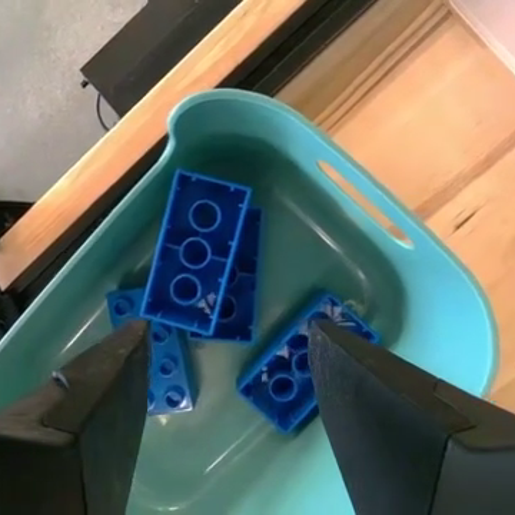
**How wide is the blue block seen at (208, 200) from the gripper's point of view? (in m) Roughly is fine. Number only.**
0.03

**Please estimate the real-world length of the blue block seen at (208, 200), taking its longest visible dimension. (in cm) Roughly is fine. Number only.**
6

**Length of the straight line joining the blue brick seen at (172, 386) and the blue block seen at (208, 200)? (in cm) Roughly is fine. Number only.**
10

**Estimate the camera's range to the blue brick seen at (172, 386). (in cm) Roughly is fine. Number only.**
23

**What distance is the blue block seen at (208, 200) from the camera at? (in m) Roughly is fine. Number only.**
0.19

